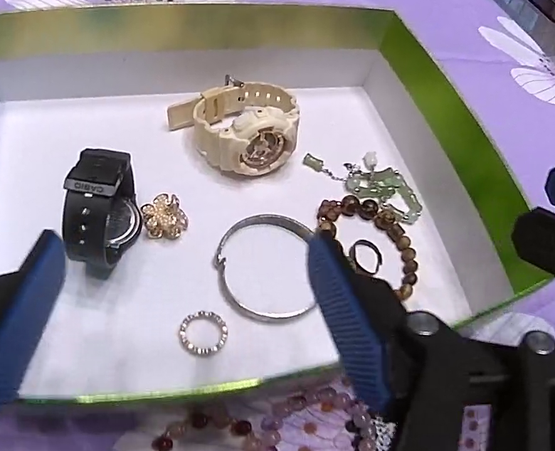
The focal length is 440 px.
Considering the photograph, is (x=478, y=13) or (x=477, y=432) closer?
(x=477, y=432)

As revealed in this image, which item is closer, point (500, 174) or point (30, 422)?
point (30, 422)

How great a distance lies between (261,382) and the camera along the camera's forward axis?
0.431 feet

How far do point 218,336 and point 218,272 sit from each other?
36 mm

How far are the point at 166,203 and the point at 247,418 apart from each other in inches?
4.62

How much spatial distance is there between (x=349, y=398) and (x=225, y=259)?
3.84 inches

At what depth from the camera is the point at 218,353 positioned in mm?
203

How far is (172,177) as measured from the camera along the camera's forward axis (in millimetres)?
248

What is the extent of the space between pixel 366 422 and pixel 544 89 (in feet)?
1.329

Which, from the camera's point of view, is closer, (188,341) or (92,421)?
(92,421)

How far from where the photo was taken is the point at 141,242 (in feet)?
0.729

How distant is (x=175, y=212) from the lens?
8.86 inches

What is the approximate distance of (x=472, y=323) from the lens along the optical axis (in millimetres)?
164

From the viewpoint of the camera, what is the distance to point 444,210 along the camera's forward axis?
0.262 m

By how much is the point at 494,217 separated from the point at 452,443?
0.189 meters

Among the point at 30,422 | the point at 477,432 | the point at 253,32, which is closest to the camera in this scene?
the point at 30,422

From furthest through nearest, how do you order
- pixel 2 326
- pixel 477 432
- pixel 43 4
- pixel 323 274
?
pixel 43 4
pixel 477 432
pixel 323 274
pixel 2 326

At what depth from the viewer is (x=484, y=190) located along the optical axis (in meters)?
0.227

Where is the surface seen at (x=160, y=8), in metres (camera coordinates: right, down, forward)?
(-0.064, -0.123, 0.219)

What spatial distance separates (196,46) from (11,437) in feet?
0.794

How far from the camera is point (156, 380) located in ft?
0.620

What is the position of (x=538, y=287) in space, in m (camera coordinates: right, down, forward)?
(0.120, 0.035, 0.175)

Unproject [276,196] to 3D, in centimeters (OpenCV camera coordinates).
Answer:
(-0.1, -1.7, 25.9)
